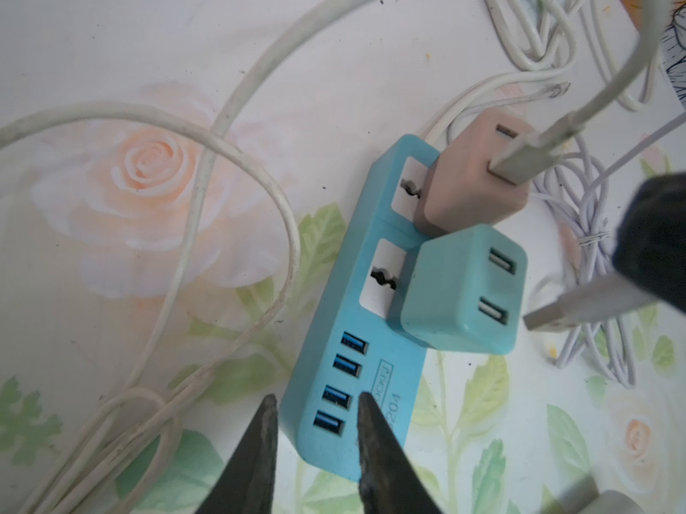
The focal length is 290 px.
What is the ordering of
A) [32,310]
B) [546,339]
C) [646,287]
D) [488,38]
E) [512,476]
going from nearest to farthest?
[646,287]
[32,310]
[512,476]
[546,339]
[488,38]

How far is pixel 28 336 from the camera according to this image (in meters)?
0.107

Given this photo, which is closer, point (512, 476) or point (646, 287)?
point (646, 287)

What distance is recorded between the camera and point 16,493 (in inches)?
3.88

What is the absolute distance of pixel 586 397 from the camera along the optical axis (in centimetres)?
22.5

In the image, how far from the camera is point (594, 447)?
0.219 metres

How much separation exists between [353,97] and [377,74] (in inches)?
1.16

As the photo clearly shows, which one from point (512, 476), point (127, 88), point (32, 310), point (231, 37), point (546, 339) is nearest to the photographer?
point (32, 310)

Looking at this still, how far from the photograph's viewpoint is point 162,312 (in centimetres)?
12.7

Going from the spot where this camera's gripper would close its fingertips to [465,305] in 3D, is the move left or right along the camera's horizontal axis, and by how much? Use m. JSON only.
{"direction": "right", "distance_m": 0.048}

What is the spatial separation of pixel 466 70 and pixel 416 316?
8.73 inches

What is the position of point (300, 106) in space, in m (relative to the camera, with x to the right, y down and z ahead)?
(-0.027, -0.088, 0.175)

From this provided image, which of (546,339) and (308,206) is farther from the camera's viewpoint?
(546,339)

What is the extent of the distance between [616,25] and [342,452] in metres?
0.527

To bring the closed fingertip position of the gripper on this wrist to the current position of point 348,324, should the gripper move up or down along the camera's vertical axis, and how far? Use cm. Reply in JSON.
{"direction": "up", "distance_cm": 2.0}

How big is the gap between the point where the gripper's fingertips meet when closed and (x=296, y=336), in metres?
0.056

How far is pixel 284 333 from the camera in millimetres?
147

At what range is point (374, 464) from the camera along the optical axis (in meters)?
0.072

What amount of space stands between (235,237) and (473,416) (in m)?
0.171

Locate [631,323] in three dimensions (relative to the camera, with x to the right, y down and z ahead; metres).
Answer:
(0.240, 0.052, 0.263)

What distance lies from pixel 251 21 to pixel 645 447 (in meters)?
0.397

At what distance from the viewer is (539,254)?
0.235m

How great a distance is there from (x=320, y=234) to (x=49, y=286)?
124mm

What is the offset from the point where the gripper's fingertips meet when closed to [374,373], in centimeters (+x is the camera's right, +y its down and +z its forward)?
(2.1, 0.0, 3.2)

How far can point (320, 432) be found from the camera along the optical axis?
116 millimetres

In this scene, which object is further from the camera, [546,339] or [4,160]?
[546,339]

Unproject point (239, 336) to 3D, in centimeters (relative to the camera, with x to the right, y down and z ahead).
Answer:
(-5.1, 3.6, 13.8)
